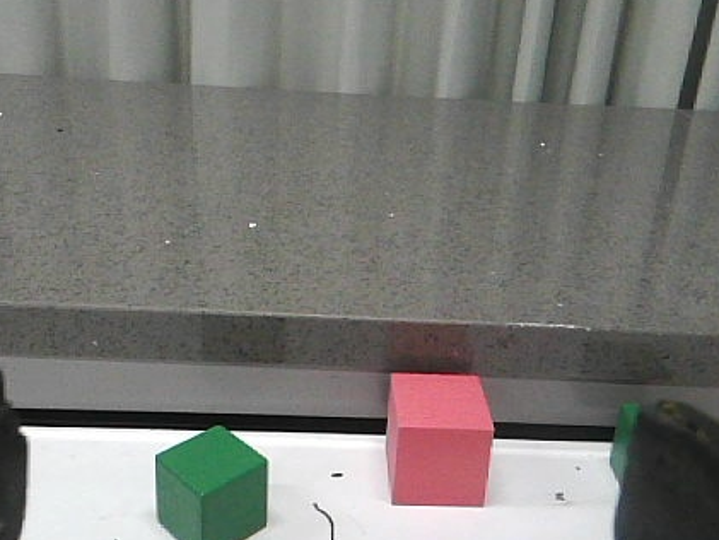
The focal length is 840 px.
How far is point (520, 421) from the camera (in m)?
0.598
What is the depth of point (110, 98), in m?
1.033
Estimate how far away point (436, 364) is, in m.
0.575
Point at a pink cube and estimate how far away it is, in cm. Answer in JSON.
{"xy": [438, 414], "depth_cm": 52.1}
